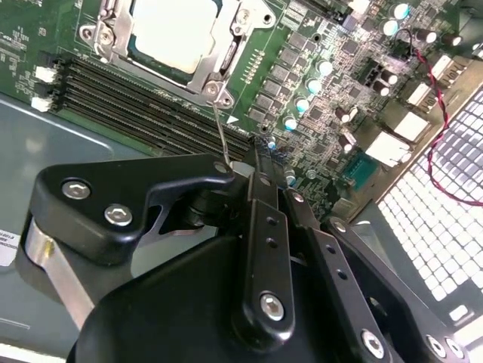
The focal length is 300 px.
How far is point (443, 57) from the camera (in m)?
0.171
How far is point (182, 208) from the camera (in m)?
0.108
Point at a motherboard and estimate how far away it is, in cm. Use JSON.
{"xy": [319, 77], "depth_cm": 19.1}
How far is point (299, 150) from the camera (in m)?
0.220
